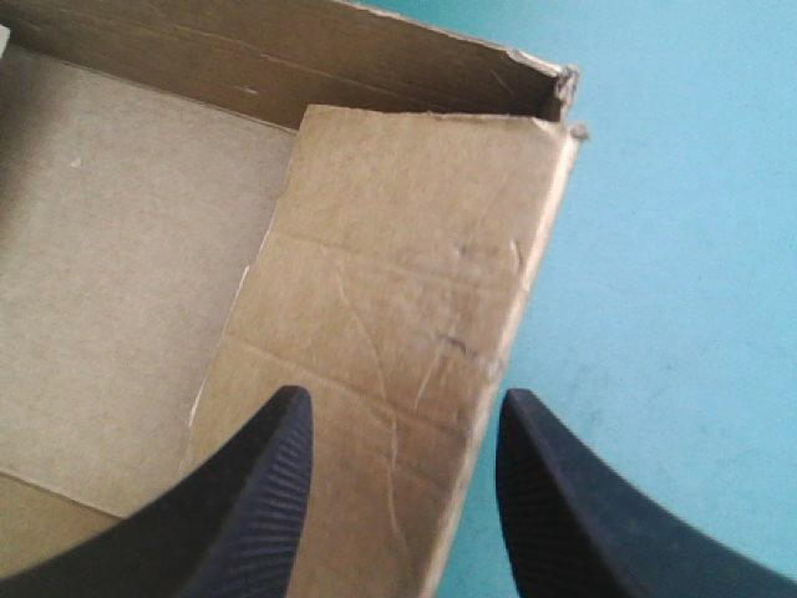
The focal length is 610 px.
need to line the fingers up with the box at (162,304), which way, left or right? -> left
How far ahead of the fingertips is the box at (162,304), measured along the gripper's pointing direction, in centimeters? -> 13
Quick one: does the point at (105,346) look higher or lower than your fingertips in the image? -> higher
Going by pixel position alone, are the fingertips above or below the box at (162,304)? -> below
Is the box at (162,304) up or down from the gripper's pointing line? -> down
